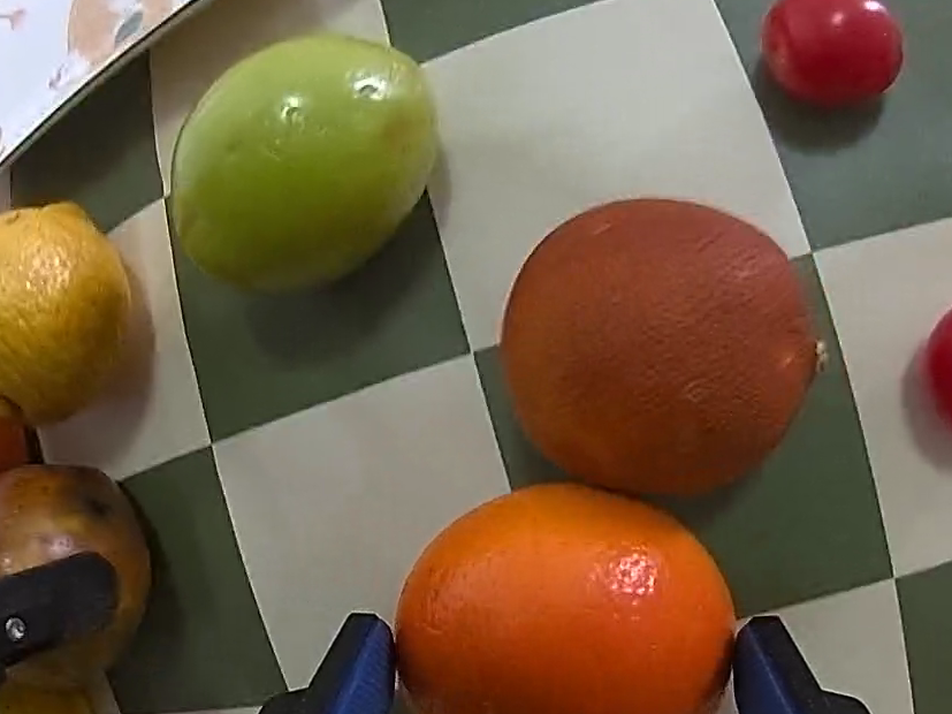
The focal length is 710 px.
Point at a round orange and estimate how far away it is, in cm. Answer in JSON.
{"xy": [563, 629], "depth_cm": 10.1}
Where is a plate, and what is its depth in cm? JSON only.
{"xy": [32, 10], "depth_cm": 17.2}
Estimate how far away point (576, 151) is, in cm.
14.8
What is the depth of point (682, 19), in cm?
14.0
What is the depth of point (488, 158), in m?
0.152
